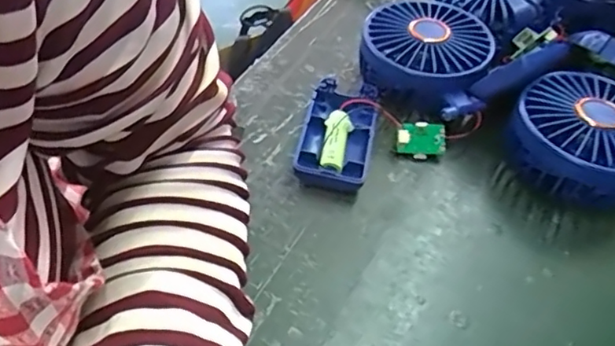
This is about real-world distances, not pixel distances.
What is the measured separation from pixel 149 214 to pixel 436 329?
0.16 metres

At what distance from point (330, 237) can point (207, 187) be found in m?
0.11

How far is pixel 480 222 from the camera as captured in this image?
370 millimetres

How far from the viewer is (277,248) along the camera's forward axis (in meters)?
0.34

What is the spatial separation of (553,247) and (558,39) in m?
0.15

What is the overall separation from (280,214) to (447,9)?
20.6 centimetres

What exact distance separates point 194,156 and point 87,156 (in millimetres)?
48

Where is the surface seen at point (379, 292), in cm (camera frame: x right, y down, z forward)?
(3.7, 6.4, 32.8)

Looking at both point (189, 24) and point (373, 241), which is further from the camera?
point (373, 241)

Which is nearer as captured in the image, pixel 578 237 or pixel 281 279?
pixel 281 279

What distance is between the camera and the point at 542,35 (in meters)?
0.41

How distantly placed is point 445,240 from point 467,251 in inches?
0.52

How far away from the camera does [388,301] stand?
12.80 inches

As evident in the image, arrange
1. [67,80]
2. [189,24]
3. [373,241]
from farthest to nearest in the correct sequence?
[373,241], [189,24], [67,80]

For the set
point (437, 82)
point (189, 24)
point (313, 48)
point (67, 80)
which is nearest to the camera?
point (67, 80)

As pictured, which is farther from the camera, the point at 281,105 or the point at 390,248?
the point at 281,105

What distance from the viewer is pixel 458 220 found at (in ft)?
1.21

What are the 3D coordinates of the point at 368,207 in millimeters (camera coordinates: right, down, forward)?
(35, 21, 366)

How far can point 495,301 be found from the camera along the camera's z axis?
0.33 meters

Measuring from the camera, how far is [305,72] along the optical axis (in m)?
0.45

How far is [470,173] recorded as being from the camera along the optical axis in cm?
40.0

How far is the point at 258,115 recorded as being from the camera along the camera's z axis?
41.1 centimetres

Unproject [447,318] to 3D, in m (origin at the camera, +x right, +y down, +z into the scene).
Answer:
(0.071, 0.075, 0.323)
